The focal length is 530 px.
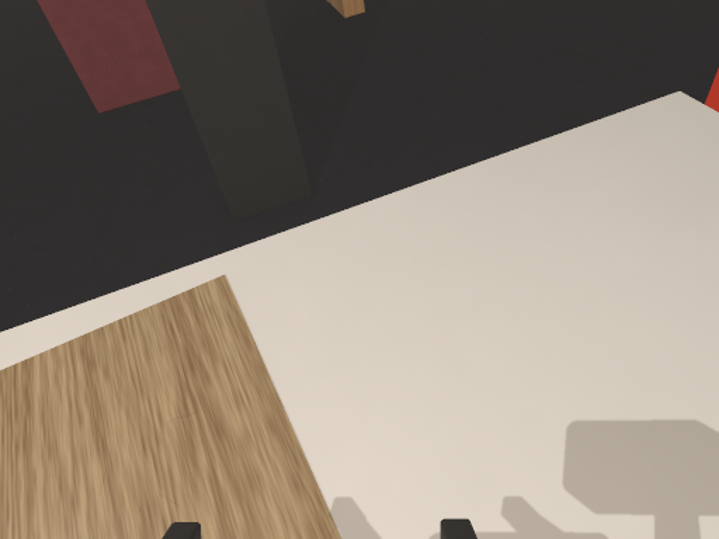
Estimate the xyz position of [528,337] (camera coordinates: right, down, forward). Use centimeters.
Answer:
(8.9, 3.6, 27.9)

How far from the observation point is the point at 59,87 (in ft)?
8.073

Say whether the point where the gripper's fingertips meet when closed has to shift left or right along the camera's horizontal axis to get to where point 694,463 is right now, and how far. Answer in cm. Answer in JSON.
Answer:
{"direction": "right", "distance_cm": 15.4}

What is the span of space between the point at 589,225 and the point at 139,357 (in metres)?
0.280

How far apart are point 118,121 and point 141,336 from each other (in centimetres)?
214.7

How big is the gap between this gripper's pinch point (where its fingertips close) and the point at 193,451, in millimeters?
134

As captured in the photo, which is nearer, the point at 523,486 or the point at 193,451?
the point at 523,486

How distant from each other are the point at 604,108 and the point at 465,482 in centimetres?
186.7

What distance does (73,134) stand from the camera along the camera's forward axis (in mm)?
2146

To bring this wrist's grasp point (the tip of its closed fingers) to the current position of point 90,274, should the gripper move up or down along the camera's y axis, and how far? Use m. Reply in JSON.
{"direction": "up", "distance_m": 0.058}

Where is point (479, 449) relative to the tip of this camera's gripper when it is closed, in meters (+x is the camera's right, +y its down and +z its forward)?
(0.065, 0.010, 0.096)

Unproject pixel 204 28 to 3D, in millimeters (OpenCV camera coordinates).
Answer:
(-363, -563, 1237)

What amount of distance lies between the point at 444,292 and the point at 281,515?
5.77 inches

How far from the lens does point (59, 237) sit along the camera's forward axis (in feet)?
5.567

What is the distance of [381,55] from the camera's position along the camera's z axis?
89.47 inches

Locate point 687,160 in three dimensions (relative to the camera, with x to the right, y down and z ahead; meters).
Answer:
(0.221, -0.073, 0.357)

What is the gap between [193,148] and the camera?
6.431ft

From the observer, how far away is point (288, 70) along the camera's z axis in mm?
2284

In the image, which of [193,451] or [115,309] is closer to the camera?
[193,451]

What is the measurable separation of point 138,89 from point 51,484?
7.511ft

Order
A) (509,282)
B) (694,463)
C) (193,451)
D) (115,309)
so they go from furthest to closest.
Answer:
(115,309) → (509,282) → (193,451) → (694,463)

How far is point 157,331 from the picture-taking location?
313 millimetres

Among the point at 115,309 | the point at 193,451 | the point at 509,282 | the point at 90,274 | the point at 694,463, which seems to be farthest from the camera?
the point at 90,274

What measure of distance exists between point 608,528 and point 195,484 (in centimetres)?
18.0

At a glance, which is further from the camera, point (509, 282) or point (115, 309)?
point (115, 309)

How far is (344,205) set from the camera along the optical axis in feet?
5.337

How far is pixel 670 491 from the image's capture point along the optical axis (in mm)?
220
